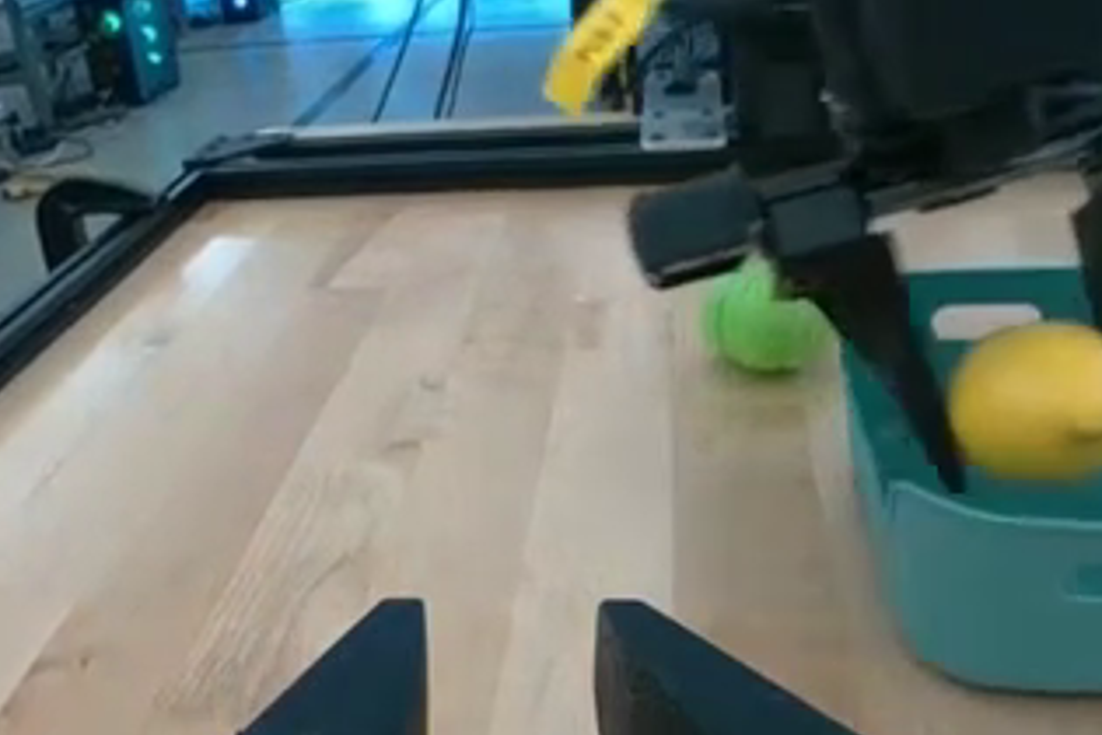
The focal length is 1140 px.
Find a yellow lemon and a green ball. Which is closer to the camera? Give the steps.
Yellow lemon: pixel (1047, 386), depth ≈ 27.5 cm
Green ball: pixel (767, 330), depth ≈ 43.1 cm
Comparison: 27.5 < 43.1
Closer to the camera: yellow lemon
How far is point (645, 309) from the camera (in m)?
0.51
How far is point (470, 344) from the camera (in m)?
0.50
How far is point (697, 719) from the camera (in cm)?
7.9
